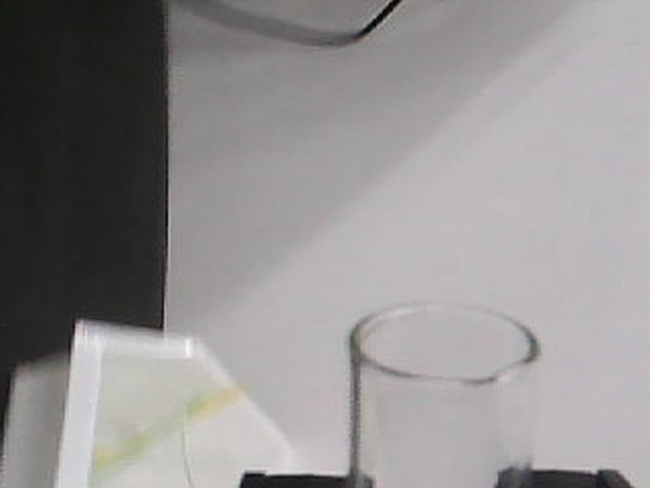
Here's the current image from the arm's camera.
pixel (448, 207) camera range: 34in
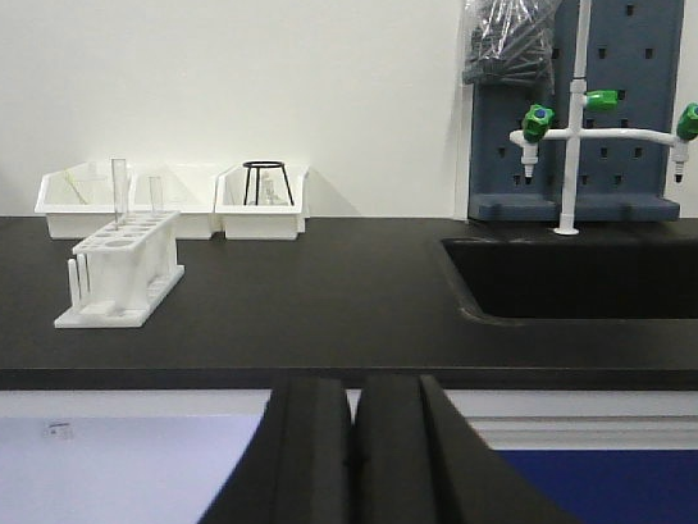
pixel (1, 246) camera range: 44in
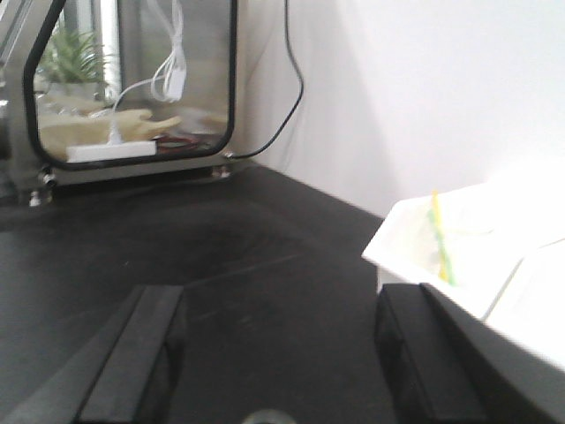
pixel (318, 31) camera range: 35in
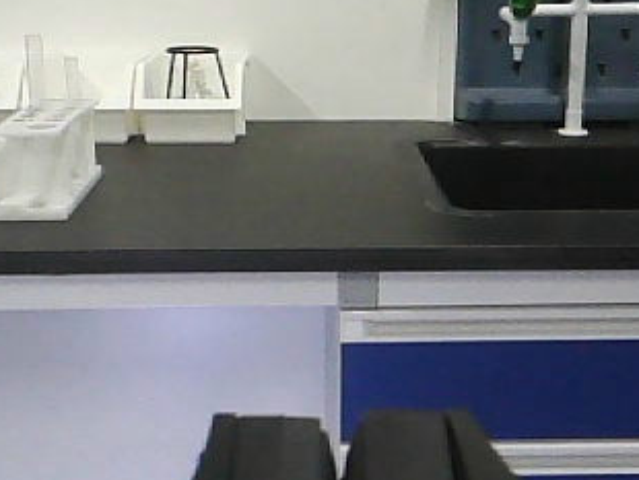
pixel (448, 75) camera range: 65in
